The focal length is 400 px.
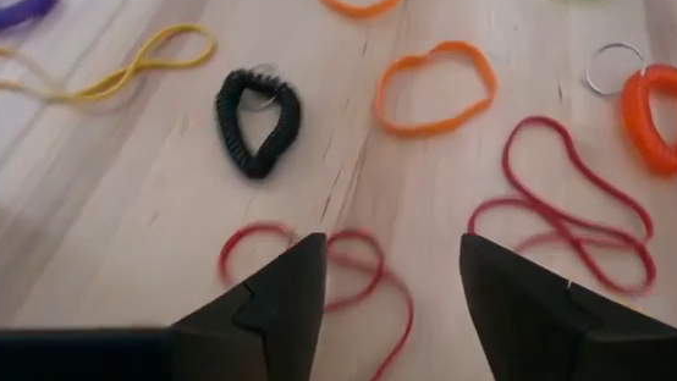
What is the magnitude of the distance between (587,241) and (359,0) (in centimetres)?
17.3

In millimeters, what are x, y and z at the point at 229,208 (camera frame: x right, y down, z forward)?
(-46, 8, 171)

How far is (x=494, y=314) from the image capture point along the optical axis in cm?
8.3

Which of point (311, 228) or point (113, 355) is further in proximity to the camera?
point (311, 228)

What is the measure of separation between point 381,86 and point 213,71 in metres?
0.088

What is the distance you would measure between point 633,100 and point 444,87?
8.7cm

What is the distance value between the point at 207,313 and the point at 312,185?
11.0 cm

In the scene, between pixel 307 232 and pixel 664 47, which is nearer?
pixel 307 232

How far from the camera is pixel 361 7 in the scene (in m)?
0.218

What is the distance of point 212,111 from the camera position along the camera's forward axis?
196 mm

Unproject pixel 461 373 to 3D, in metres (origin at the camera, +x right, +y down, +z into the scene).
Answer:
(0.043, 0.064, 0.136)

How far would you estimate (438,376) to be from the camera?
0.136 m

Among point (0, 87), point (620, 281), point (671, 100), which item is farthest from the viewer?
point (0, 87)

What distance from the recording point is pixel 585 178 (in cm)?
16.6

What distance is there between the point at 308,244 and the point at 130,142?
0.134m

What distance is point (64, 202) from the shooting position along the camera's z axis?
178 millimetres

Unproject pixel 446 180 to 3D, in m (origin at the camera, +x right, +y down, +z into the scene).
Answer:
(0.047, -0.005, 0.170)

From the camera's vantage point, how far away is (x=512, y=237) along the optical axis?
157 millimetres

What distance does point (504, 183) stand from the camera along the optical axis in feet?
0.550

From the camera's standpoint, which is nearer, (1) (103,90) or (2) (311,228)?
(2) (311,228)

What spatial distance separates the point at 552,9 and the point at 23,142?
283 mm

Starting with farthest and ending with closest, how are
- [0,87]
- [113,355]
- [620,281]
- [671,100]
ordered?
1. [0,87]
2. [671,100]
3. [620,281]
4. [113,355]

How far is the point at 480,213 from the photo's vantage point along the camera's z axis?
0.162 metres
